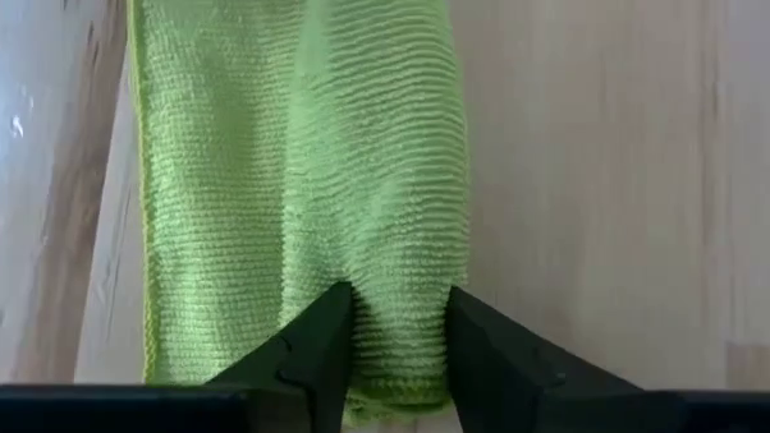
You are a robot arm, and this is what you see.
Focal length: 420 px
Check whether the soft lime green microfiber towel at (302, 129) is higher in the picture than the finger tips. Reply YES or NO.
YES.
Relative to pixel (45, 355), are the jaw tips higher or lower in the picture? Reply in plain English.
The jaw tips are higher in the picture.
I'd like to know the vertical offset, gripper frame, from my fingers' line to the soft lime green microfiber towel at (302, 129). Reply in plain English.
Offset is 1.7 in up.
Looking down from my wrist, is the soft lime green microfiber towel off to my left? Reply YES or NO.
YES.
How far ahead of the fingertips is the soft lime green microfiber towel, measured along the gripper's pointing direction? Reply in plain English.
Around 0.7 in to go.
